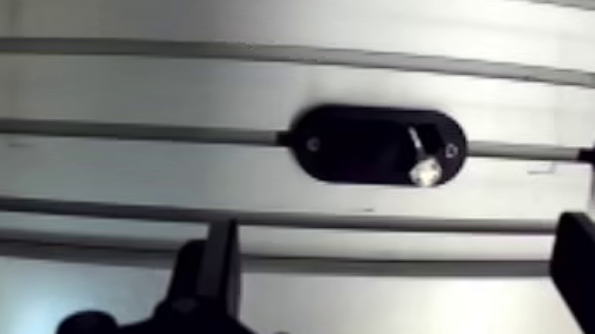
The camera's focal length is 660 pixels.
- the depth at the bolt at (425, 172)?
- 14.6 inches
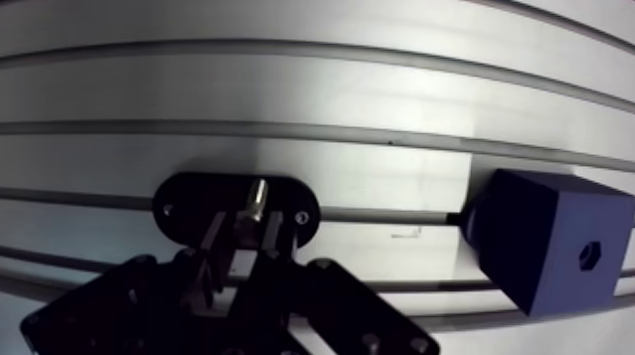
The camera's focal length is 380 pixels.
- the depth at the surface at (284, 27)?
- 8.4 inches
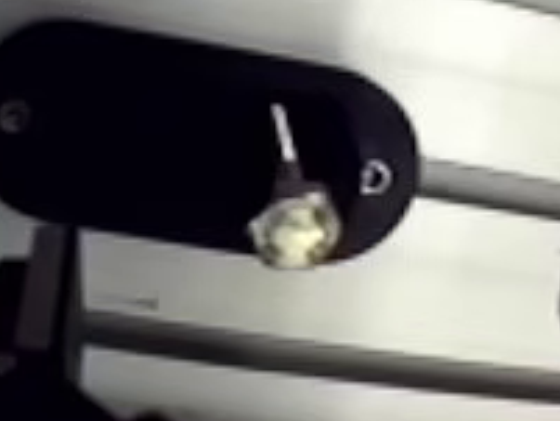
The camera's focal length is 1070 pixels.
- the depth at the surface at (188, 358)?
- 10.3 inches
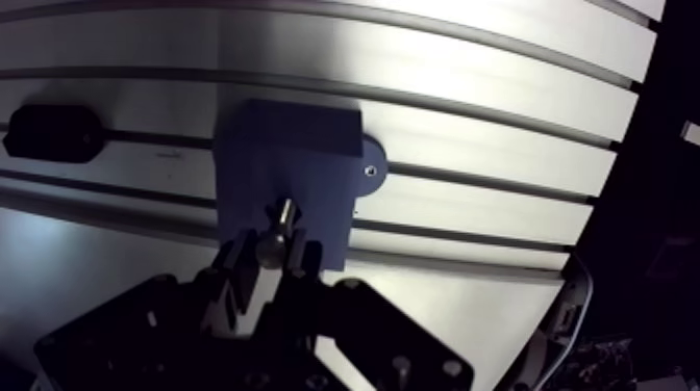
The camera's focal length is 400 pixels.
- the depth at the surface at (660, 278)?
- 62.9 inches
